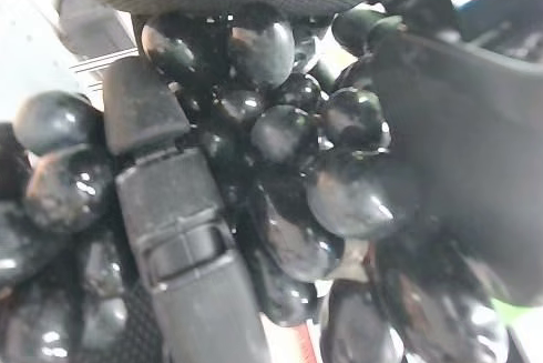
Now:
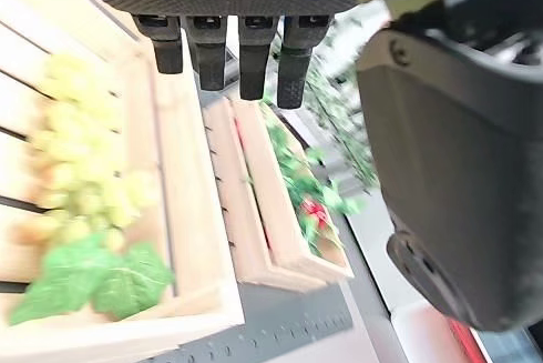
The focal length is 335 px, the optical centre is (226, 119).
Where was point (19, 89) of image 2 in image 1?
out of view
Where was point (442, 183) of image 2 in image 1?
on the gripper
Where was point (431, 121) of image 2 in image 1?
on the gripper
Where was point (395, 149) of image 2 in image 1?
on the gripper
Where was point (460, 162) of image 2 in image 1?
on the gripper
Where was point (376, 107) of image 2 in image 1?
on the gripper
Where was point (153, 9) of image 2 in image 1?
on the gripper
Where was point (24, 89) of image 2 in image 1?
out of view
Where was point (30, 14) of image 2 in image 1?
out of view
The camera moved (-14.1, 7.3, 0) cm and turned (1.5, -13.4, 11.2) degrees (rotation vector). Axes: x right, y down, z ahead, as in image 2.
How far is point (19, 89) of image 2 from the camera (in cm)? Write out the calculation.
Same point in image 1: out of view, so can't triangulate
Depth ≈ 34.9 cm
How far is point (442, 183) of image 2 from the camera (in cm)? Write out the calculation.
Same point in image 1: it moves with the camera, so can't triangulate
Depth ≈ 6.8 cm
